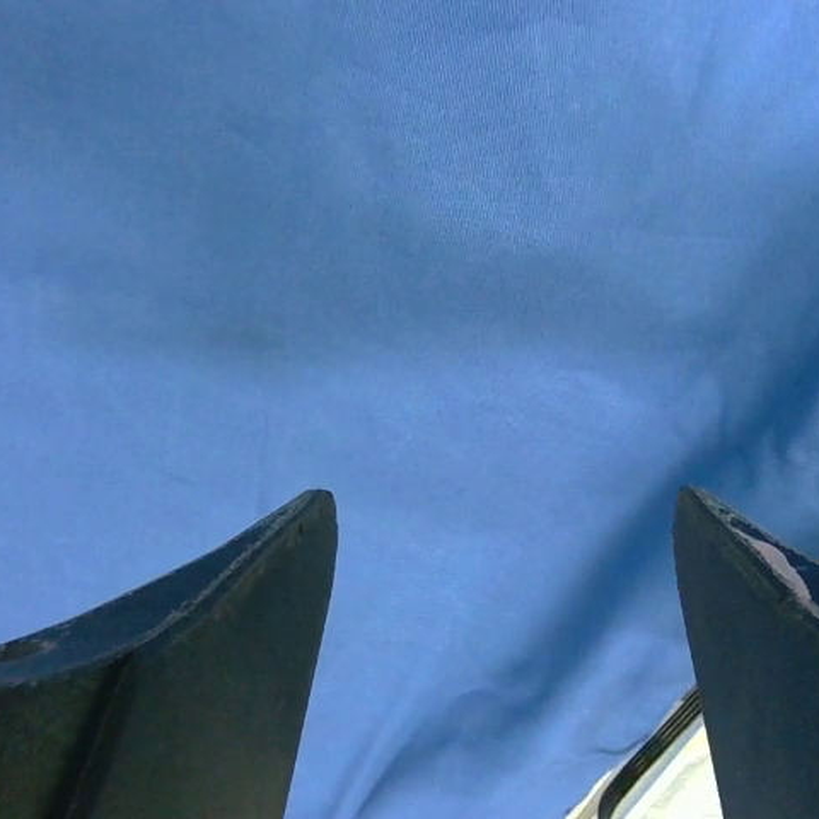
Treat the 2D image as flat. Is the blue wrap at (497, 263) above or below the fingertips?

above

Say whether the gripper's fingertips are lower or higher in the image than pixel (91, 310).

lower

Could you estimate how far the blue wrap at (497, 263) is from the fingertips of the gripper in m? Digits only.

0.062

